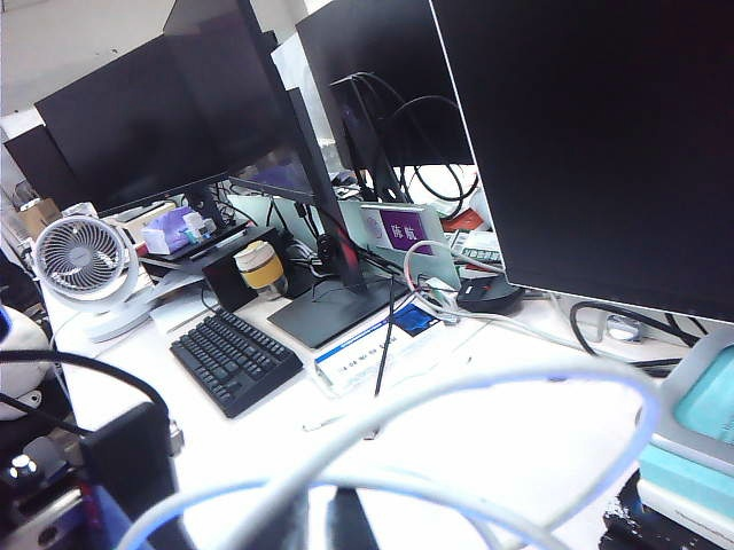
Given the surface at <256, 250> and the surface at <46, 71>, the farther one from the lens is the surface at <46, 71>.
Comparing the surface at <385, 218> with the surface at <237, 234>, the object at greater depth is the surface at <237, 234>.
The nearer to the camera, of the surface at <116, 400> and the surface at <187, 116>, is the surface at <116, 400>.
